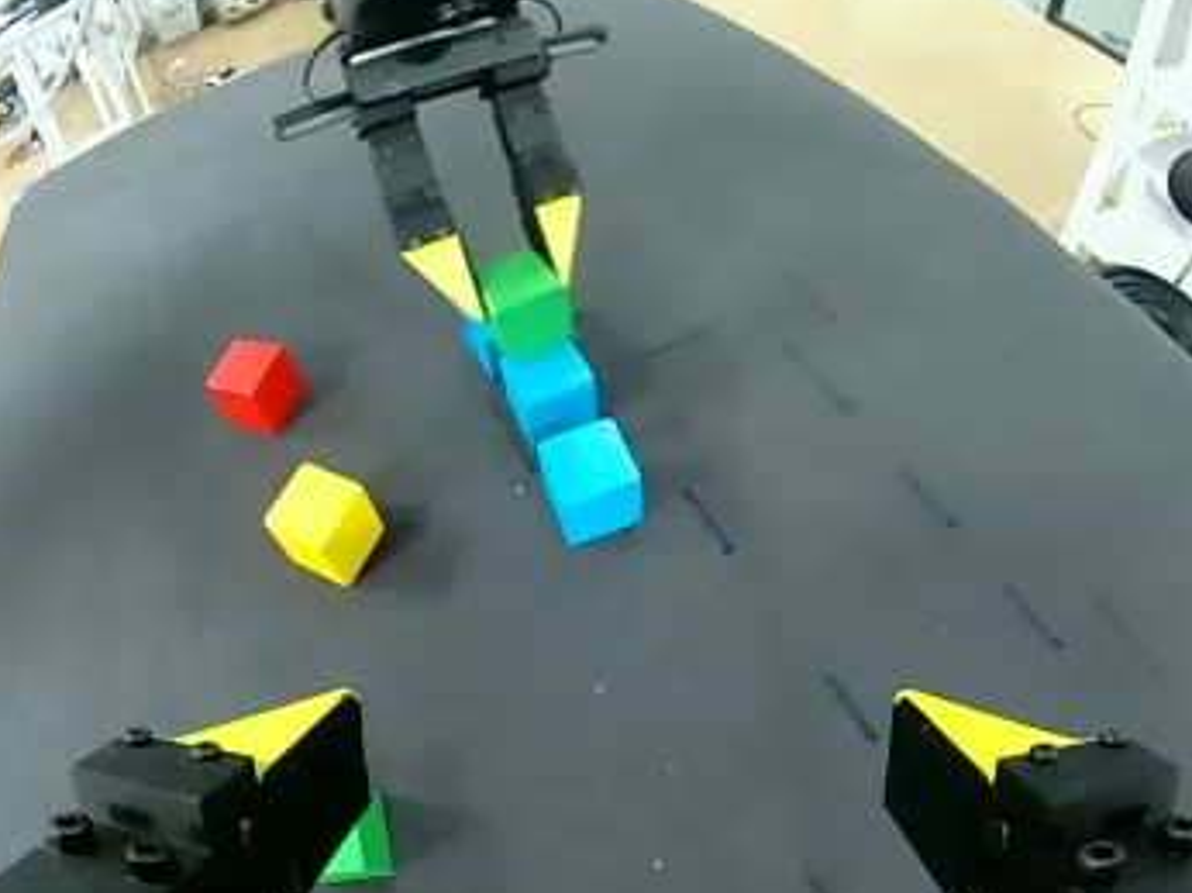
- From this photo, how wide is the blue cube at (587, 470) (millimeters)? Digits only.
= 33
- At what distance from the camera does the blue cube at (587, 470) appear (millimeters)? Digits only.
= 256
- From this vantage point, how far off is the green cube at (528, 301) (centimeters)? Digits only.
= 26.8
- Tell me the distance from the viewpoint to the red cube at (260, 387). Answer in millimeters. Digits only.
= 286
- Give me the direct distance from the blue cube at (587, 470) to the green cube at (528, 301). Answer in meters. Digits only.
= 0.069
